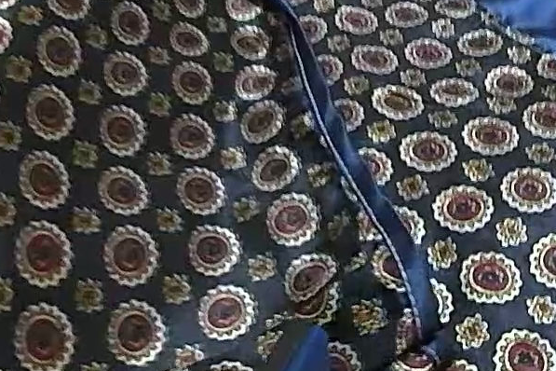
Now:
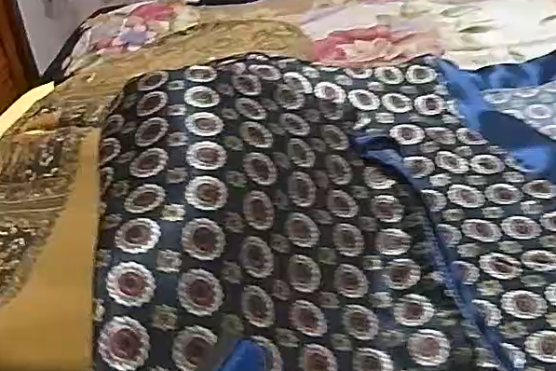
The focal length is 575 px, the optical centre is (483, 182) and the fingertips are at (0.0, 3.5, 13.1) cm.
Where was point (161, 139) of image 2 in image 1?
out of view
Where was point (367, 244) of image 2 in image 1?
[219, 88]
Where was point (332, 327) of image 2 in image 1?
[159, 200]
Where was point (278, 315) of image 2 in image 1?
[79, 190]
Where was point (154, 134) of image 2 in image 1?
out of view
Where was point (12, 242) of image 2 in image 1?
out of view
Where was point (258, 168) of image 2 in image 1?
[66, 0]
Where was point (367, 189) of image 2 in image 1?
[227, 21]
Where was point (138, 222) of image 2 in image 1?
out of view
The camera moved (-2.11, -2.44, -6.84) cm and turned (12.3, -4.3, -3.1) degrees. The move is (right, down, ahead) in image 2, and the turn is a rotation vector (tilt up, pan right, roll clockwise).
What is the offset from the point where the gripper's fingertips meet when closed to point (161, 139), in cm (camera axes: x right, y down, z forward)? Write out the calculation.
Same point in image 1: out of view, so can't triangulate
Depth ≈ 20.3 cm
Right of the camera ≈ -12.9 cm
Down from the camera ≈ -1.7 cm
Offset = (right, down, depth) - fingertips = (-12.9, -1.7, 20.3) - (0.0, 3.5, 13.1) = (-12.9, -5.2, 7.2) cm
Between the fingers? no
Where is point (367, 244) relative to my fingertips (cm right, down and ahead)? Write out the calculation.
Same point in image 1: (219, 88)
Lens distortion: too large to triangulate
Depth ≈ 24.8 cm
Right of the camera = (x - centre x) · depth / focal length = (367 - 483) · 24.8 / 575 = -5.0 cm
Down from the camera = (y - centre y) · depth / focal length = (244 - 182) · 24.8 / 575 = 2.7 cm
Offset = (right, down, depth) - fingertips = (-5.0, 2.7, 24.8) - (0.0, 3.5, 13.1) = (-5.0, -0.8, 11.7) cm
Between the fingers? no
